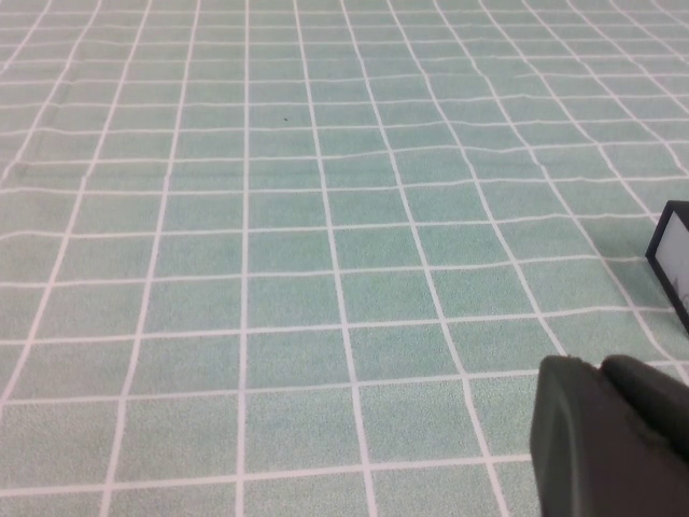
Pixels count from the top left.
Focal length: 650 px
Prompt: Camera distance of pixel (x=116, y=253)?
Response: 35.5 cm

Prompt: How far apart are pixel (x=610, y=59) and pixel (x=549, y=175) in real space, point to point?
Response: 22.0 cm

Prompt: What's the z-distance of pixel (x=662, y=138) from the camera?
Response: 47.0 cm

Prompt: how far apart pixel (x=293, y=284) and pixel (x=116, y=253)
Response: 9.8 cm

